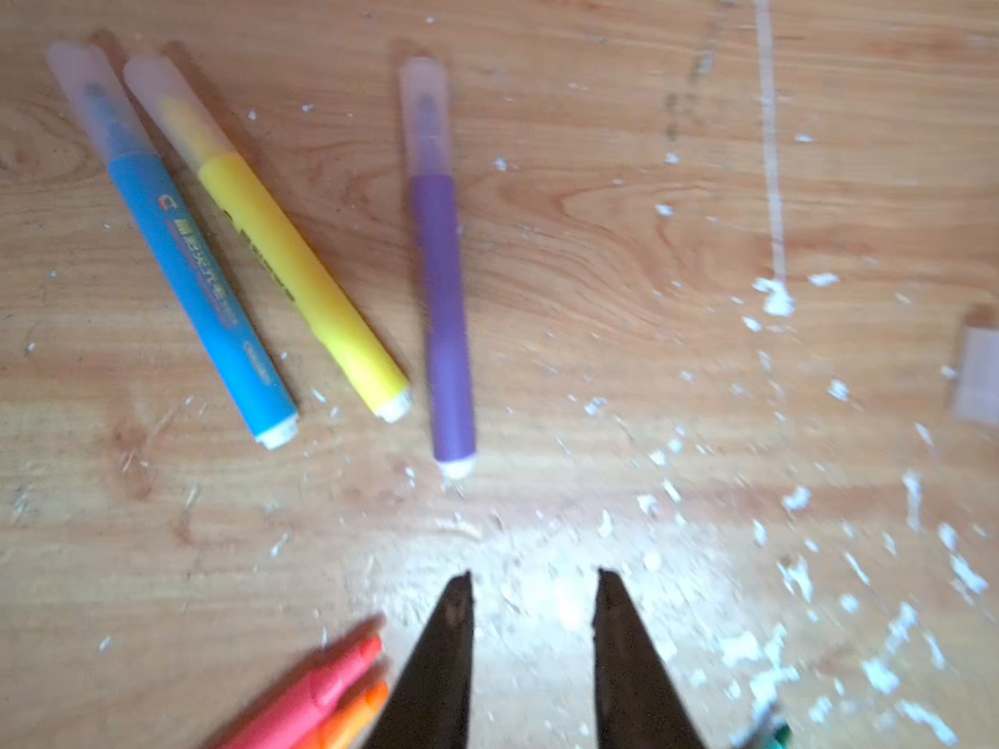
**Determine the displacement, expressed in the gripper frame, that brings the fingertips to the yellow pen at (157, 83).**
left by 4.6 inches, up by 3.1 inches and forward by 4.5 inches

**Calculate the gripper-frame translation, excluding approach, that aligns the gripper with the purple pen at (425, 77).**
left by 1.3 inches and up by 3.1 inches

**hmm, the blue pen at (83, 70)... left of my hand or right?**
left

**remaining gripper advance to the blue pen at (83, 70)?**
4.4 inches

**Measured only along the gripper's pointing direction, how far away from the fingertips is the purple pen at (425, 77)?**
5.0 inches

